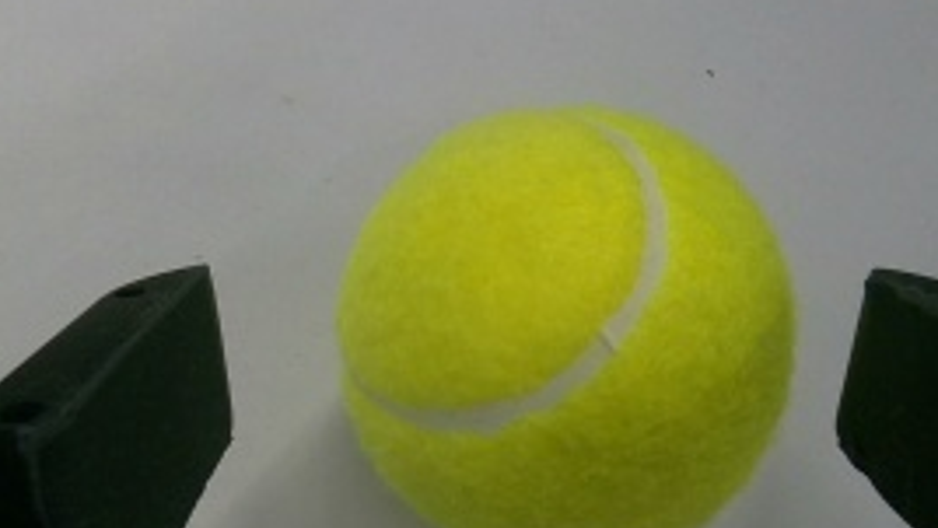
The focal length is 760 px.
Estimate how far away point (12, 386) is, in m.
0.07
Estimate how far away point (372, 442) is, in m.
0.10
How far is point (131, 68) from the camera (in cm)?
16.2
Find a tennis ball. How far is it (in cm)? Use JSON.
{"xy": [565, 309], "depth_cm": 8.4}
